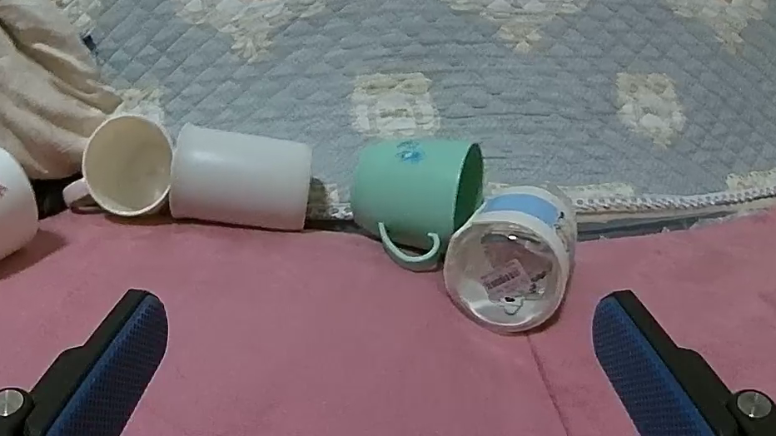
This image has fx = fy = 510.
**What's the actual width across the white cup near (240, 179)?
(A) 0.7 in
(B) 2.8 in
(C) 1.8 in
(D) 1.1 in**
B

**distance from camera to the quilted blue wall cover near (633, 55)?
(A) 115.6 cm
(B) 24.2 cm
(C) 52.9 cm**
C

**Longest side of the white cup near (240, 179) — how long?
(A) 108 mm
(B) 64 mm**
A

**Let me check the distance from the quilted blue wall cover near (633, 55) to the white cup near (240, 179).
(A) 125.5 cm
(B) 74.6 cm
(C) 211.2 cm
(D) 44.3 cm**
D

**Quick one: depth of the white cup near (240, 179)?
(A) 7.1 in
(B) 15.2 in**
B

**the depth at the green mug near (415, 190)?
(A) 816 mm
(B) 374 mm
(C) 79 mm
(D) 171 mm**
B

